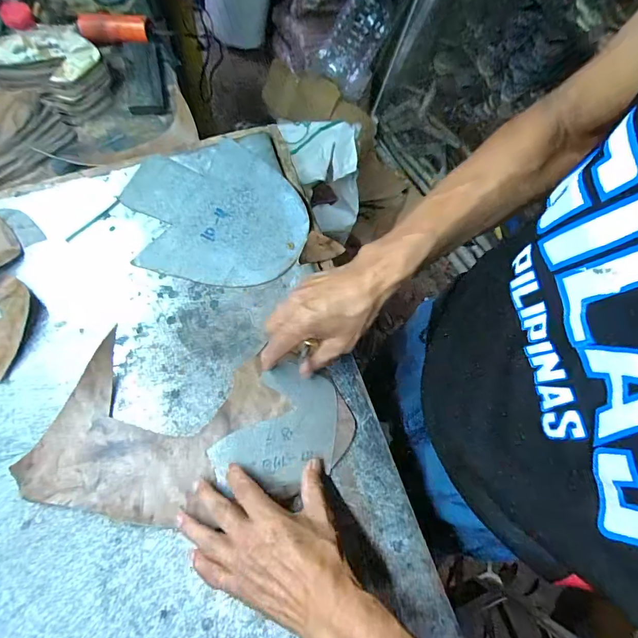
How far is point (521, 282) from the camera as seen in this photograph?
272mm

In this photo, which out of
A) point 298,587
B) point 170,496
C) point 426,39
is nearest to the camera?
point 298,587

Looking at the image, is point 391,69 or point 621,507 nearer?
point 621,507

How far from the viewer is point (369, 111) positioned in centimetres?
166.9

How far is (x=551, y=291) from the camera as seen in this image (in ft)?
0.822

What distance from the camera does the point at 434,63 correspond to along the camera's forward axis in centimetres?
163.1

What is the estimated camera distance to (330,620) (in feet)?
0.933

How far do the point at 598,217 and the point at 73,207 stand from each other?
560 mm

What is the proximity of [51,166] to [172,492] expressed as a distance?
464mm

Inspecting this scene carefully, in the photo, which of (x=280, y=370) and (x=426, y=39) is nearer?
(x=280, y=370)

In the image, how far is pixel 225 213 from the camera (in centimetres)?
51.0

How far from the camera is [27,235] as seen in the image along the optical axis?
496mm

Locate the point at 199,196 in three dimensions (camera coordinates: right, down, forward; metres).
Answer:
(-0.154, -0.159, 0.518)

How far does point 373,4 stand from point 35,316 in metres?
1.594

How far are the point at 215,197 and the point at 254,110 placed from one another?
145.7cm

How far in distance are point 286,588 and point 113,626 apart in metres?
0.179

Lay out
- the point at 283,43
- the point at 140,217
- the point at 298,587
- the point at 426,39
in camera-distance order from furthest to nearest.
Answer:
the point at 283,43 > the point at 426,39 > the point at 140,217 > the point at 298,587

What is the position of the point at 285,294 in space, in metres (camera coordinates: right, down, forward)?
(-0.040, -0.030, 0.482)

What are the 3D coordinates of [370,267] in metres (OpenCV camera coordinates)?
(0.048, -0.048, 0.370)

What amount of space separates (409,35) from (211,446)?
171.6 cm

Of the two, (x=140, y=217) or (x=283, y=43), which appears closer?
(x=140, y=217)

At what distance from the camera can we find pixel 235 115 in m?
1.733

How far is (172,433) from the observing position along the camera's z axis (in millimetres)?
416
